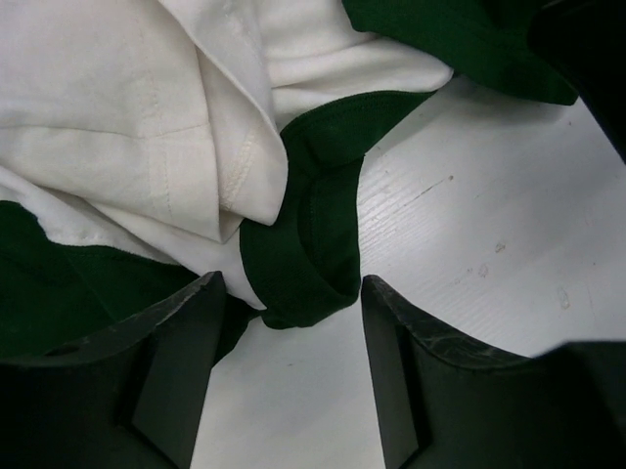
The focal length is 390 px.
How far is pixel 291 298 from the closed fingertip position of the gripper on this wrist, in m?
0.018

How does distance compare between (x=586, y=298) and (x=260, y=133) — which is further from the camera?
(x=586, y=298)

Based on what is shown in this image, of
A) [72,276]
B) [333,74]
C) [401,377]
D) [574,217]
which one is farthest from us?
[574,217]

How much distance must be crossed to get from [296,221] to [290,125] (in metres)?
0.040

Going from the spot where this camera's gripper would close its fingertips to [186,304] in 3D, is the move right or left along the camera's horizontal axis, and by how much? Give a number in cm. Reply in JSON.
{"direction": "left", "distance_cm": 2.8}

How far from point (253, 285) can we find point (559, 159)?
0.169 meters

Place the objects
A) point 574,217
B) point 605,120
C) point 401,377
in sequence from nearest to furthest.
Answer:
point 401,377
point 605,120
point 574,217

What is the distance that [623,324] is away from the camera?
0.223 metres

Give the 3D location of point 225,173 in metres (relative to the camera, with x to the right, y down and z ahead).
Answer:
(-0.032, -0.026, 0.152)

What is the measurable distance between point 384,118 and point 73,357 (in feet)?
0.450

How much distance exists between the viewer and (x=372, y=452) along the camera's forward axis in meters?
0.227

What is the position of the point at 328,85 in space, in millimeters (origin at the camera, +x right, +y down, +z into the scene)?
(10, -66, 166)

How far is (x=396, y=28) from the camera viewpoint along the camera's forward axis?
0.149m

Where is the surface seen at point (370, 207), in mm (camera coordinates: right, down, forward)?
(32, -15, 193)

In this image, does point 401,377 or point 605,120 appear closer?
point 401,377

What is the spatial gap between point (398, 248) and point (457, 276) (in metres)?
0.037

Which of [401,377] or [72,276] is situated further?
[72,276]

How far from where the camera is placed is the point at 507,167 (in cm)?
19.5

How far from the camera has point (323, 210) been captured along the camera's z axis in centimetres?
18.1

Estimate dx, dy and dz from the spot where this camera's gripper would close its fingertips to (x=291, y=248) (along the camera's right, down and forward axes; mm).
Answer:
(0, -12, 14)

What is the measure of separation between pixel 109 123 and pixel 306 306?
0.107 meters

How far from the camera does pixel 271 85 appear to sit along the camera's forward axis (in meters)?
0.159

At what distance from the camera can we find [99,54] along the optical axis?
0.137 metres

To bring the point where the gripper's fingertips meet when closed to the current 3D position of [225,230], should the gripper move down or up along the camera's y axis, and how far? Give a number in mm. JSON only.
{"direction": "up", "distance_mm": 20}

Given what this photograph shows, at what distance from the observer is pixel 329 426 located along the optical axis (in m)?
0.220

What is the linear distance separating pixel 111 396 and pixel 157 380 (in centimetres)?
2.1

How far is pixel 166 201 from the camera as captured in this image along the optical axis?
0.487 feet
